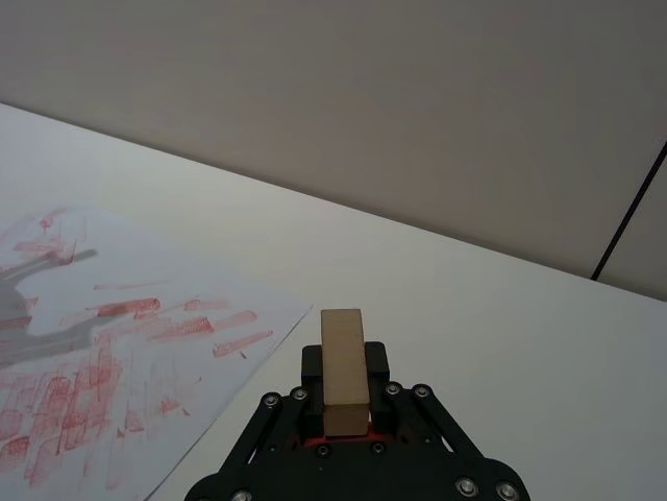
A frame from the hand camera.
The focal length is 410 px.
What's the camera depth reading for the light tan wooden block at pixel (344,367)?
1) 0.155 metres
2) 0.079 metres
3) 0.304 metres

1

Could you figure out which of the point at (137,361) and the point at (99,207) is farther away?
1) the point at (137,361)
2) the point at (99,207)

2

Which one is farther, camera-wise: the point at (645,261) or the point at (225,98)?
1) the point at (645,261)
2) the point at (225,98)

2

